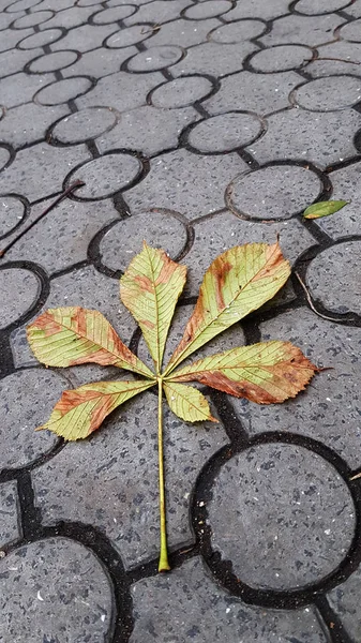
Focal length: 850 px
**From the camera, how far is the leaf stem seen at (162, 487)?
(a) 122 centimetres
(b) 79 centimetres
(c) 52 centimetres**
(c) 52 centimetres

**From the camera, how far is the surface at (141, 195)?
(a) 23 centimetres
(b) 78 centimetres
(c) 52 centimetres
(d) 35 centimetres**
(b) 78 centimetres

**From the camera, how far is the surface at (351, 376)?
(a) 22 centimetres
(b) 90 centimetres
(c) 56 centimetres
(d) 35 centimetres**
(c) 56 centimetres

